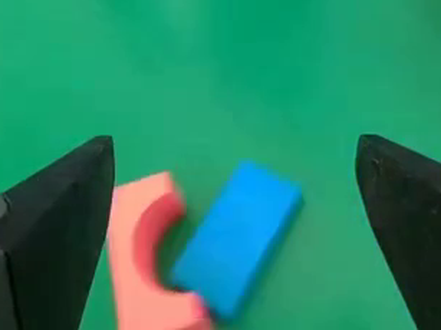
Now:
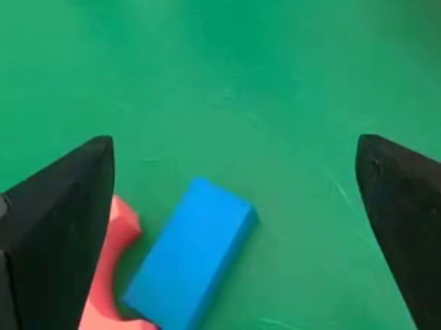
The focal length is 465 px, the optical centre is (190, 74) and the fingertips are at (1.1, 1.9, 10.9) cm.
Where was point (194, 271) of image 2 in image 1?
[242, 250]
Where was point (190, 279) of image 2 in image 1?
[238, 256]
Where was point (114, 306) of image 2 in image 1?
[161, 281]
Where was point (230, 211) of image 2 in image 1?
[277, 194]
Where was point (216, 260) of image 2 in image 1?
[264, 239]
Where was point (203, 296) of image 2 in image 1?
[251, 273]
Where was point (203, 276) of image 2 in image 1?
[251, 254]
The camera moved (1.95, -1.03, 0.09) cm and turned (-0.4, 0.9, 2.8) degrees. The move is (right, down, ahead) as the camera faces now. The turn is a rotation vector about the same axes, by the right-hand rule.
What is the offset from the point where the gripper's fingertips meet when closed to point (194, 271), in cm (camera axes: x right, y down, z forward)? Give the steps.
Match in image 1: (242, 250)
Lens distortion: small
Corrected for the turn = (242, 250) rotated by (0.4, -0.9, -2.8) degrees = (243, 243)
Parallax in x = 243 − 194 = 49 px
Pixels from centre = 243 − 190 = 53 px
Depth = (focal length × move right − pixels from centre × move ahead) / parallax = (465 × 1.95 − 53 × 0.09) / 49 = (906.75 − 4.77) / 49 = 901.98 / 49 = 18.4 cm
Right of the camera = (x − centre x) × depth / focal length = (194 − 190) × 18.4 / 465 = 0.2 cm
Down from the camera = (y − centre y) × depth / focal length = (271 − 74) × 18.4 / 465 = 7.8 cm
Offset = (right, down, depth) − fingertips = (0.2, 7.8, 18.4) − (1.1, 1.9, 10.9) = (-0.9, 5.9, 7.5) cm
Is that point where the fingertips would close? no
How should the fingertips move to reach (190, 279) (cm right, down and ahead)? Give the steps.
Match in image 1: (238, 256)
Lens distortion: small
Corrected for the turn = (238, 256) rotated by (0.4, -0.9, -2.8) degrees = (239, 250)
Parallax in x = 239 − 190 = 49 px
Pixels from centre = 239 − 190 = 49 px
Depth = (focal length × move right − pixels from centre × move ahead) / parallax = (465 × 1.95 − 49 × 0.09) / 49 = (906.75 − 4.41) / 49 = 902.34 / 49 = 18.4 cm
Right of the camera = (x − centre x) × depth / focal length = (190 − 190) × 18.4 / 465 = 0.0 cm
Down from the camera = (y − centre y) × depth / focal length = (279 − 74) × 18.4 / 465 = 8.1 cm
Offset = (right, down, depth) − fingertips = (0.0, 8.1, 18.4) − (1.1, 1.9, 10.9) = (-1.1, 6.2, 7.5) cm
Is that point where the fingertips would close? no
